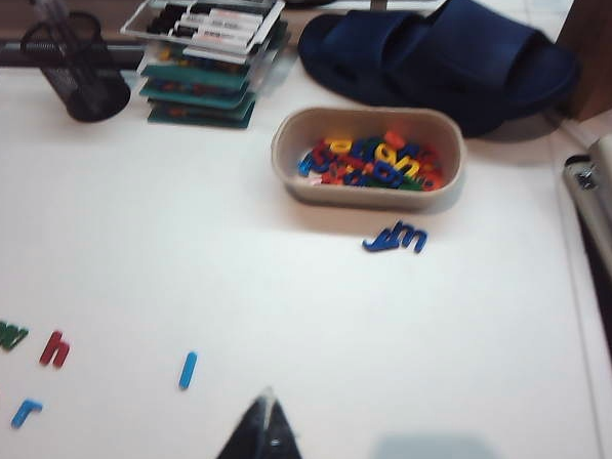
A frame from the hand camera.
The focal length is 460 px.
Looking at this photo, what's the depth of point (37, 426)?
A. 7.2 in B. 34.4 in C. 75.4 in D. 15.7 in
D
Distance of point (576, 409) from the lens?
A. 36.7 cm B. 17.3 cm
A
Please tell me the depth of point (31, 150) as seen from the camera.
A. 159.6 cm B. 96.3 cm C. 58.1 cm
C
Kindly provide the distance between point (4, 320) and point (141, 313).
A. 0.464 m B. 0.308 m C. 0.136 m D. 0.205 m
C
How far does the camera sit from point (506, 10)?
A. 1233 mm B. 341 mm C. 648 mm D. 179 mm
C
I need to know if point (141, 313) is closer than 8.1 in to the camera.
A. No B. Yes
A
